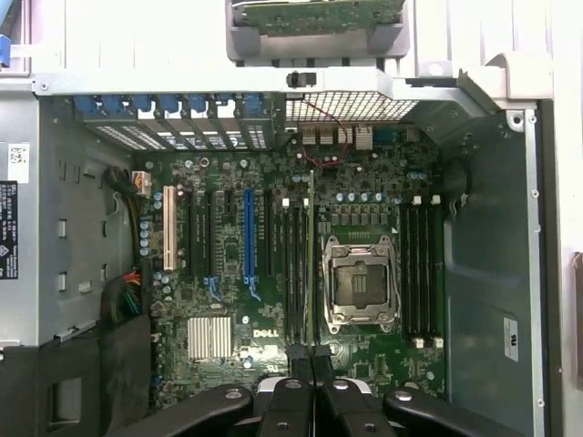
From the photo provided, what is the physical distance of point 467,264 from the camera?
342 mm

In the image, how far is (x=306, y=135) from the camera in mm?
369

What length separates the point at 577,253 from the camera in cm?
23.4

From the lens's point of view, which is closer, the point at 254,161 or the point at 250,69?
the point at 250,69

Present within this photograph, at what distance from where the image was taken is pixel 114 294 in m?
0.309

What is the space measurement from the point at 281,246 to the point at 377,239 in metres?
0.103

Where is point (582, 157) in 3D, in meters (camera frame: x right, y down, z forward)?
(0.329, -0.073, 0.400)

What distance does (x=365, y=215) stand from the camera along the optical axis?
0.378 meters

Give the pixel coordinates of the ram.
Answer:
(311,255)

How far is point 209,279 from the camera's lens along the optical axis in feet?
1.199

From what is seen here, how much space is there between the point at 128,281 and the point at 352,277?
22.2cm

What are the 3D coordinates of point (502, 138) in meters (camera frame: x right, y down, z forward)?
(0.160, -0.063, 0.268)

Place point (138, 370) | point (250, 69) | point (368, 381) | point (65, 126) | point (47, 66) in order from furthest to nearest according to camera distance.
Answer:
point (47, 66), point (368, 381), point (138, 370), point (65, 126), point (250, 69)

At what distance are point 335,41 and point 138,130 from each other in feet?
0.782

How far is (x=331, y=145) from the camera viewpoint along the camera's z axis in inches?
15.12

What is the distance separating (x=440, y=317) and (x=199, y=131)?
30.7 cm

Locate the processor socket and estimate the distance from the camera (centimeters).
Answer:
(363, 279), 38.0 centimeters

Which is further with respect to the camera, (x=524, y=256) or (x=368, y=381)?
(x=368, y=381)

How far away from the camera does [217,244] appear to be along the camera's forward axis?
14.97 inches
